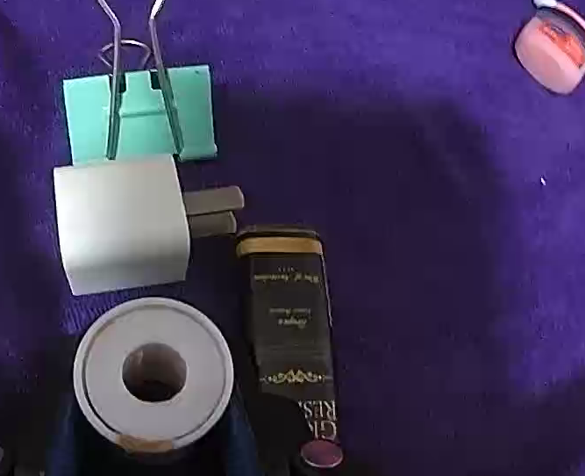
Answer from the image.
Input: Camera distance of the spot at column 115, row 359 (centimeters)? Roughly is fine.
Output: It's 9 cm away.
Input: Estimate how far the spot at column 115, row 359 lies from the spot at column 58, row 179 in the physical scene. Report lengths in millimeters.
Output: Around 44 mm.
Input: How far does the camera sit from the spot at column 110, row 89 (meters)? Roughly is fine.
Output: Looks like 0.13 m.
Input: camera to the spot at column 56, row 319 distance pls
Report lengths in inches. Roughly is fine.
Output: 5 in from the camera.
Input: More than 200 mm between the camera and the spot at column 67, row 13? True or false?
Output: false
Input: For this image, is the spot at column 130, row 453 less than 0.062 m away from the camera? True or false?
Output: false
